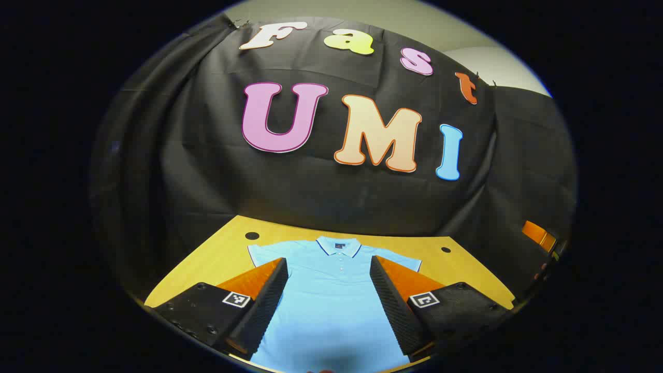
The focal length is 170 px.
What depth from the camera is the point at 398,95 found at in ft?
1.655

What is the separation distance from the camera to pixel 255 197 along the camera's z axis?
60.3cm

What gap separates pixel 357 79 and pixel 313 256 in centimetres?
71.7

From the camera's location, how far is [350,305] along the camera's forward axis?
0.293 metres

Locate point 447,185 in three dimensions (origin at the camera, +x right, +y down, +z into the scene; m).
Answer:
(0.518, -0.029, 0.606)

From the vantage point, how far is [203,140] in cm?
52.0

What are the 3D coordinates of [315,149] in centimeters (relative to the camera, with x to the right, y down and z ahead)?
(-5.4, -16.2, 55.9)

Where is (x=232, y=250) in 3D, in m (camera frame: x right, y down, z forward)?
(-0.301, 0.208, 0.411)

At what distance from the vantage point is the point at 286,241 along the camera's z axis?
0.527 m

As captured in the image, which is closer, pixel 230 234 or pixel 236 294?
pixel 236 294

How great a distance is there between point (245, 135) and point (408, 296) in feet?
2.187

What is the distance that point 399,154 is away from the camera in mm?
566

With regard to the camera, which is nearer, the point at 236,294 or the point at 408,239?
the point at 236,294

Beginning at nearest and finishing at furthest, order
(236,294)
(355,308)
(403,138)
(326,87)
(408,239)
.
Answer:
(236,294) < (355,308) < (326,87) < (403,138) < (408,239)

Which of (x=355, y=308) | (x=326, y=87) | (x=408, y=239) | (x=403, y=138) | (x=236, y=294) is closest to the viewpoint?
(x=236, y=294)

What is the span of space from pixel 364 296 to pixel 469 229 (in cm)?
65.2

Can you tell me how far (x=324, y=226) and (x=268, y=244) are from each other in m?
0.238

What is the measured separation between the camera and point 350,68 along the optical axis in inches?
18.38

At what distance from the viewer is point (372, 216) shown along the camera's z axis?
0.635m

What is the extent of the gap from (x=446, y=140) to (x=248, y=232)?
896mm

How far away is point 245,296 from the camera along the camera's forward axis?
68mm

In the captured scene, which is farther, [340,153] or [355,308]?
[340,153]

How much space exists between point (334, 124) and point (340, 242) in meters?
0.469
